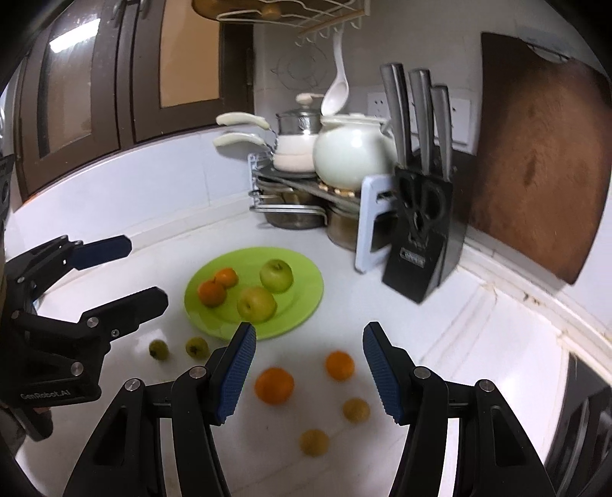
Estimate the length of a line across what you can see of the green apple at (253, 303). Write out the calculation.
Actual size ≈ 4.9 cm
Edges: (239, 297), (274, 313)
Apparent size = sqrt((274 - 239)^2 + (313 - 297)^2) = 38 px
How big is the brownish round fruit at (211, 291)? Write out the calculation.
Actual size ≈ 3.9 cm
Edges: (207, 280), (216, 306)
Apparent size = sqrt((216 - 207)^2 + (306 - 280)^2) = 28 px
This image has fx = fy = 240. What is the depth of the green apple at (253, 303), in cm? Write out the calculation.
Distance = focal length * actual size / apparent size = 240 * 4.9 / 38 = 30.9 cm
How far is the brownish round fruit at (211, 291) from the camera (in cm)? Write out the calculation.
Distance = focal length * actual size / apparent size = 240 * 3.9 / 28 = 33.4 cm
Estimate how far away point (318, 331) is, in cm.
30.5
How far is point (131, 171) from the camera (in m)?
0.41
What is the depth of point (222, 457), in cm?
16.0
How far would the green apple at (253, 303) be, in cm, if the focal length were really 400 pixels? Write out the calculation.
Distance = focal length * actual size / apparent size = 400 * 4.9 / 38 = 51.6 cm
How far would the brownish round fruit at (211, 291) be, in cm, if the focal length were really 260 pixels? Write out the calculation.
Distance = focal length * actual size / apparent size = 260 * 3.9 / 28 = 36.2 cm
